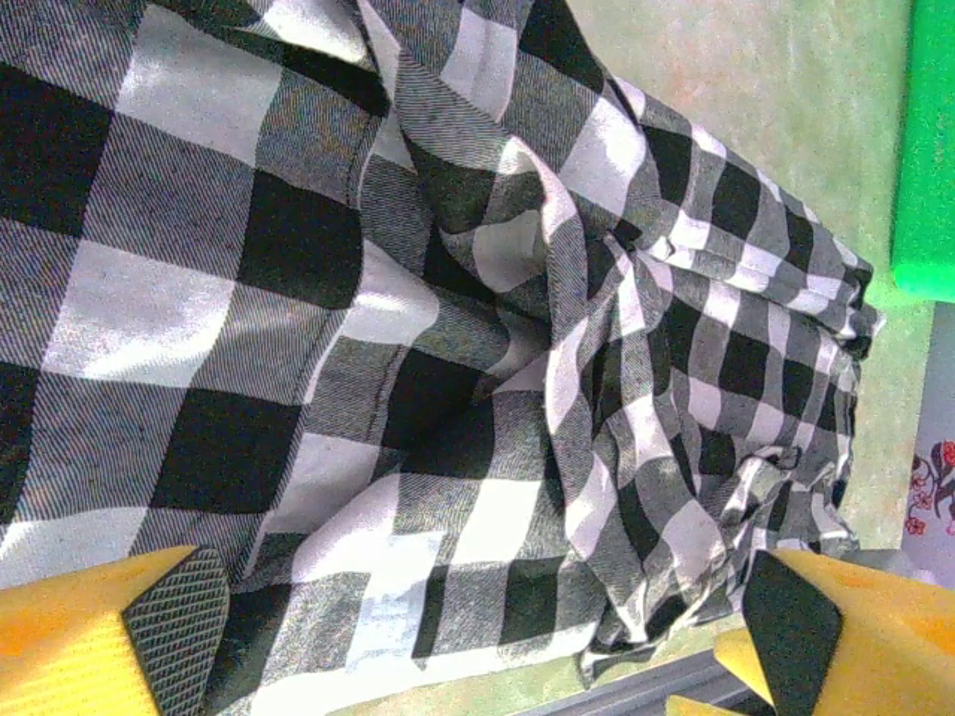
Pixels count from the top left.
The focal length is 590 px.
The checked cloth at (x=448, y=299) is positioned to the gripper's left.
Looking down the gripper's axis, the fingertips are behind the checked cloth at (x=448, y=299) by 14 centimetres.
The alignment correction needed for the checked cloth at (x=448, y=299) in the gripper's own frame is 2 centimetres to the left and 2 centimetres down.
